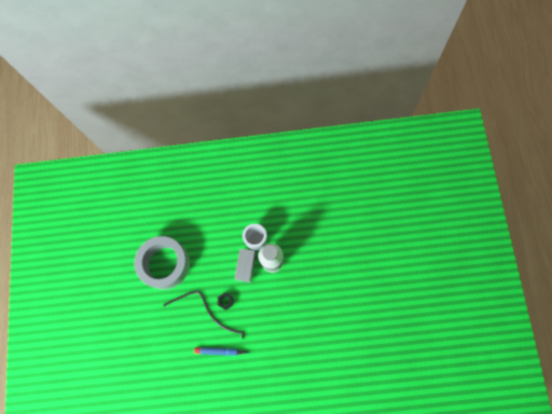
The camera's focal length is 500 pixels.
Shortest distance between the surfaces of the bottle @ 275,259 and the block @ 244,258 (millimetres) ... 15
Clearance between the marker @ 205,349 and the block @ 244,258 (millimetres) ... 139
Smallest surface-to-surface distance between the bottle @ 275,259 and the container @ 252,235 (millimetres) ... 9
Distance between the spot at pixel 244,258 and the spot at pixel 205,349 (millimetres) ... 204
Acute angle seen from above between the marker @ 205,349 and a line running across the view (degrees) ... 2
